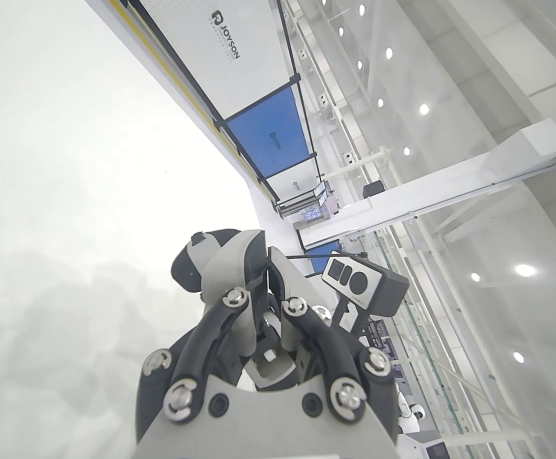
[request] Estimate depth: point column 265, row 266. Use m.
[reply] 0.13 meters or so.
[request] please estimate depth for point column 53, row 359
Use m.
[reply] I'd estimate 0.13 meters.
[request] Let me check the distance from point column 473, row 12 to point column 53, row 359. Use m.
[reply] Approximately 4.94 meters.
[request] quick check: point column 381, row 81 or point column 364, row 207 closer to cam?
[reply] Closer: point column 364, row 207
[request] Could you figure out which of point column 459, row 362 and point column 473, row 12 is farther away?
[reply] Point column 459, row 362.
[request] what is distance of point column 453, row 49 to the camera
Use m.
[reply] Estimated at 3.52 meters.
